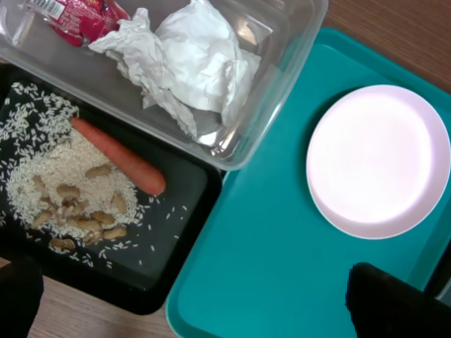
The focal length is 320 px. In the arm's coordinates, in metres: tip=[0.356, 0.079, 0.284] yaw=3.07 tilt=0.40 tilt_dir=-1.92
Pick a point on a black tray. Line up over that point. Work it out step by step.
Black tray: at (132, 287)
Spot straight below the gripper: (166, 172)
Offset right in the picture ≈ -0.042 m
Offset up in the picture ≈ -0.139 m
Picture right, in the arm's axes = (cos(yaw), sin(yaw)) = (cos(3.07), sin(3.07)) = (-0.997, 0.072)
Picture up, in the arm's axes = (-sin(yaw), cos(yaw)) = (-0.072, -0.997)
Move = offset right · picture right + offset up · picture up = -0.042 · (-0.997, 0.072) + (-0.139) · (-0.072, -0.997) = (0.052, 0.136) m
Goal = tip + move = (0.356, 0.079) + (0.052, 0.136) = (0.408, 0.215) m
Distance to move = √(0.052² + 0.136²) = 0.146 m
Lined up before moving (within 0.02 m)? 0.146 ≥ 0.02, so no
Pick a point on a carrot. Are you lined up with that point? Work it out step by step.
Carrot: at (142, 174)
Spot straight below the gripper: (166, 172)
Offset right in the picture ≈ -0.027 m
Offset up in the picture ≈ 0.000 m
Picture right, in the arm's axes = (cos(yaw), sin(yaw)) = (cos(3.07), sin(3.07)) = (-0.997, 0.072)
Picture up, in the arm's axes = (-sin(yaw), cos(yaw)) = (-0.072, -0.997)
Move = offset right · picture right + offset up · picture up = -0.027 · (-0.997, 0.072) + 0.000 · (-0.072, -0.997) = (0.027, -0.002) m
Goal = tip + move = (0.356, 0.079) + (0.027, -0.002) = (0.383, 0.077) m
Distance to move = √(0.027² + (-0.002)²) = 0.027 m
Lined up (within 0.02 m)? 0.027 ≥ 0.02, so no
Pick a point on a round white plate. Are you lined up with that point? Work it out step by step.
Round white plate: at (380, 151)
Spot straight below the gripper: (166, 172)
Offset right in the picture ≈ 0.266 m
Offset up in the picture ≈ 0.025 m
Picture right, in the arm's axes = (cos(yaw), sin(yaw)) = (cos(3.07), sin(3.07)) = (-0.997, 0.072)
Picture up, in the arm's axes = (-sin(yaw), cos(yaw)) = (-0.072, -0.997)
Move = offset right · picture right + offset up · picture up = 0.266 · (-0.997, 0.072) + 0.025 · (-0.072, -0.997) = (-0.267, -0.006) m
Goal = tip + move = (0.356, 0.079) + (-0.267, -0.006) = (0.089, 0.073) m
Distance to move = √((-0.267)² + (-0.006)²) = 0.267 m
Lined up (within 0.02 m)? 0.267 ≥ 0.02, so no
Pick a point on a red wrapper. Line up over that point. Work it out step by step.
Red wrapper: at (81, 11)
Spot straight below the gripper: (166, 172)
Offset right in the picture ≈ -0.091 m
Offset up in the picture ≈ 0.175 m
Picture right, in the arm's axes = (cos(yaw), sin(yaw)) = (cos(3.07), sin(3.07)) = (-0.997, 0.072)
Picture up, in the arm's axes = (-sin(yaw), cos(yaw)) = (-0.072, -0.997)
Move = offset right · picture right + offset up · picture up = -0.091 · (-0.997, 0.072) + 0.175 · (-0.072, -0.997) = (0.078, -0.181) m
Goal = tip + move = (0.356, 0.079) + (0.078, -0.181) = (0.434, -0.102) m
Distance to move = √(0.078² + (-0.181)²) = 0.197 m
Lined up before moving (within 0.02 m)? 0.197 ≥ 0.02, so no
